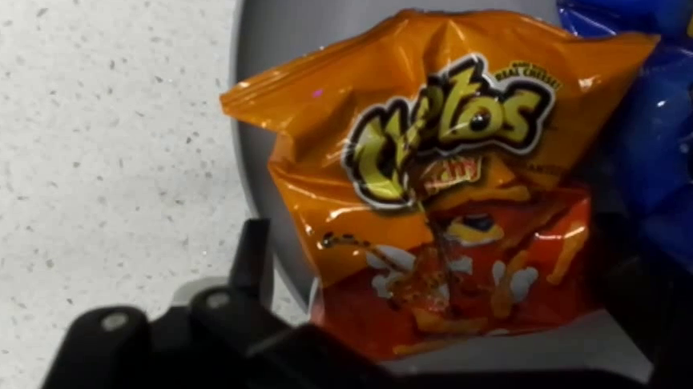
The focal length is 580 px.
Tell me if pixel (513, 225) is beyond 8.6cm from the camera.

Yes.

